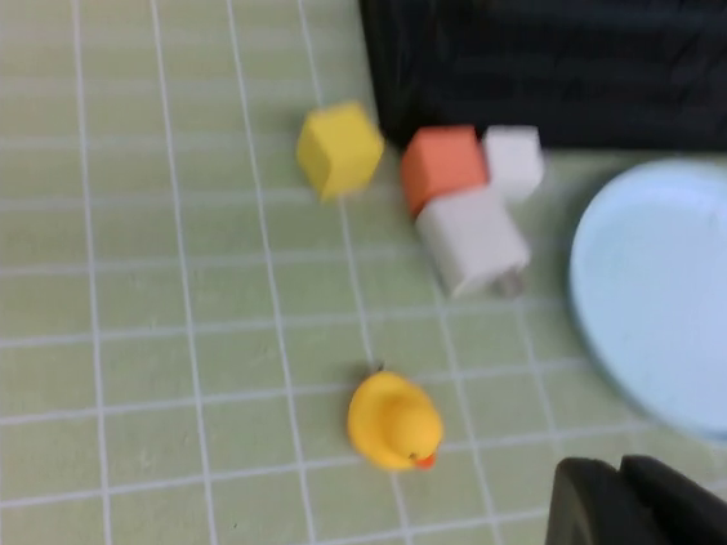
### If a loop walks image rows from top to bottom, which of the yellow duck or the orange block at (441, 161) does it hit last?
the yellow duck

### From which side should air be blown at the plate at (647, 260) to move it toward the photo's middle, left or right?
right

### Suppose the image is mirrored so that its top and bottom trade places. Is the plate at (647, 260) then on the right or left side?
right

